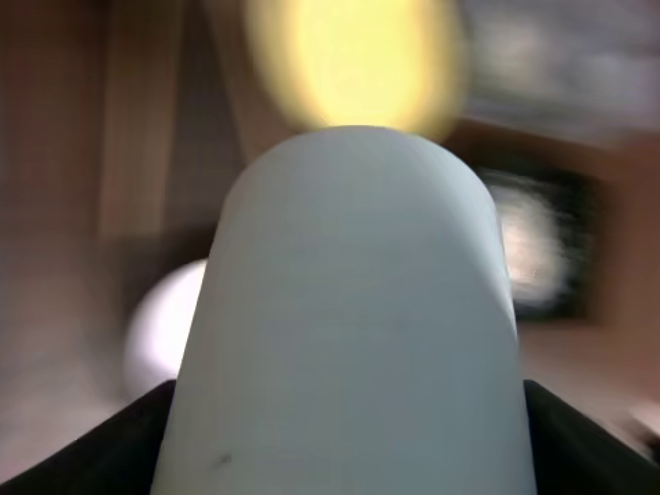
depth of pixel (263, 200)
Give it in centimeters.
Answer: 9.4 centimeters
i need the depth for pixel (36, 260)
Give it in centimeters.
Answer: 28.2 centimeters
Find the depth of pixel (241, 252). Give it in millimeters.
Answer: 88 millimeters
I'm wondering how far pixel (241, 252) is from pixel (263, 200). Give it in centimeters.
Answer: 1.3 centimeters
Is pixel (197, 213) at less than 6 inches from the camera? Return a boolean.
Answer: false
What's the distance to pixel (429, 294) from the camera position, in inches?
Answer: 3.0 inches
